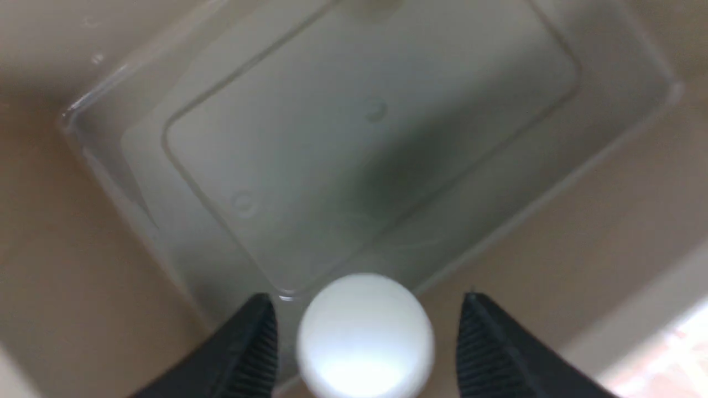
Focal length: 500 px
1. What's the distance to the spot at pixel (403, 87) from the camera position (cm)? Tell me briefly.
24.0 cm, roughly.
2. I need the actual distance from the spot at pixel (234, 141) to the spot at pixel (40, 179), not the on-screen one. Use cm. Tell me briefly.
approx 8.0 cm
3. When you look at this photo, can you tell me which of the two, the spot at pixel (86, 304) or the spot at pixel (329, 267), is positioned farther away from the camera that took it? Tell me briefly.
That's the spot at pixel (329, 267).
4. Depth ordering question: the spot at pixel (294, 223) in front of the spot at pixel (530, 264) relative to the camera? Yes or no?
no
